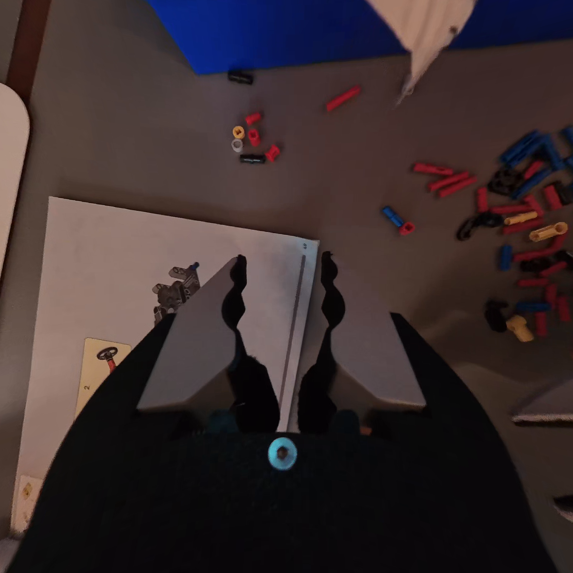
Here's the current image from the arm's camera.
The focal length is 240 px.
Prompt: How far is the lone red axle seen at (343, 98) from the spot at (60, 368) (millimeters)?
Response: 272 mm

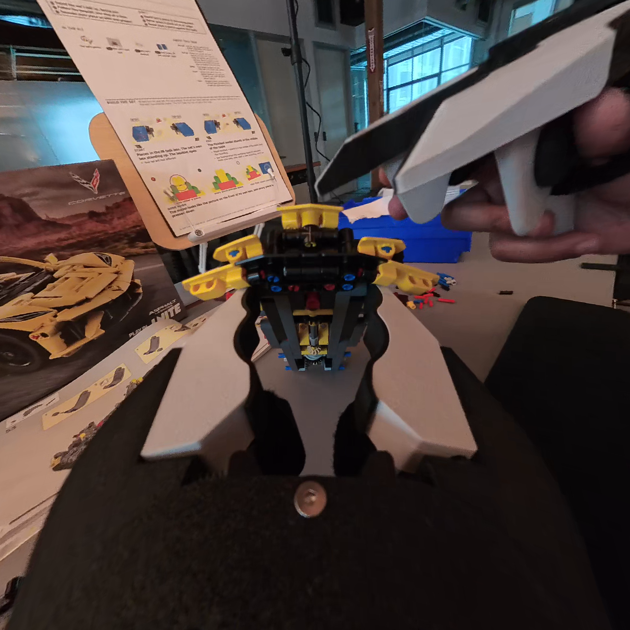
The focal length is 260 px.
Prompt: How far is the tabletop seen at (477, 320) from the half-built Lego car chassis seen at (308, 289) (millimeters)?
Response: 325 mm

